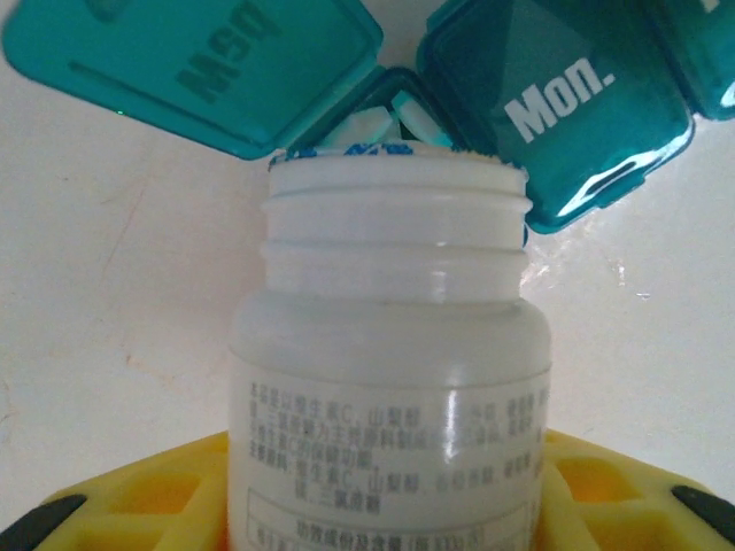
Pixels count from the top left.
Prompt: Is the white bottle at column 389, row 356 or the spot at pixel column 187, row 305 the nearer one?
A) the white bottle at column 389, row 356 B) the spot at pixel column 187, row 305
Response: A

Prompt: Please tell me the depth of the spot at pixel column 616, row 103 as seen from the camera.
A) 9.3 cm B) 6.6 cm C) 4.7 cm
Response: B

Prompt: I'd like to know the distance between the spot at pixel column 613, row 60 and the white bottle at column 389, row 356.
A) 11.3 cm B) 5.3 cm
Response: B

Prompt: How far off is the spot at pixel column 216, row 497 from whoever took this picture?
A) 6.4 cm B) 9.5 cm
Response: A

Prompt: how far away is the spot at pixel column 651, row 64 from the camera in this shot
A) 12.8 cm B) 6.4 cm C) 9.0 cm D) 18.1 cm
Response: B

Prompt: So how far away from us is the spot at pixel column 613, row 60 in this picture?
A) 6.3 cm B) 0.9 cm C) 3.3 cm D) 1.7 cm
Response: A

